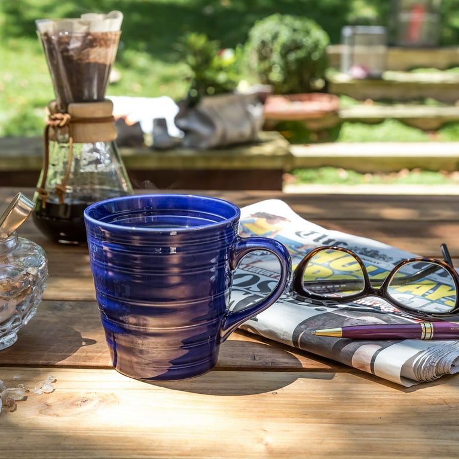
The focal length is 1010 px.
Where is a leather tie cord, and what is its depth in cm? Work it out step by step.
Pixel: (55, 125)
Opposite edges: (43, 207), (73, 118)
Apparent size = sqrt((73 - 43)^2 + (207 - 118)^2) = 94 px
Physical size ≈ 9.3 cm
Depth = focal length * physical size / apparent size = 1010 * 9.3 / 94 = 99.9 cm
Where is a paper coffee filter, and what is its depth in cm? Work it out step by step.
Pixel: (82, 23)
Opposite edges: (36, 27), (122, 20)
Apparent size = sqrt((122 - 36)^2 + (27 - 20)^2) = 86 px
Physical size ≈ 8.2 cm
Depth = focal length * physical size / apparent size = 1010 * 8.2 / 86 = 96.3 cm
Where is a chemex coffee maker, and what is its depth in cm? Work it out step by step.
Pixel: (77, 124)
Opposite edges: (70, 242), (85, 15)
Apparent size = sqrt((85 - 70)^2 + (242 - 15)^2) = 227 px
Physical size ≈ 22.5 cm
Depth = focal length * physical size / apparent size = 1010 * 22.5 / 227 = 100.1 cm
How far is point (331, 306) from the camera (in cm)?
82.8
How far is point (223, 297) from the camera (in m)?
0.741
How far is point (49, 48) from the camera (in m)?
0.977
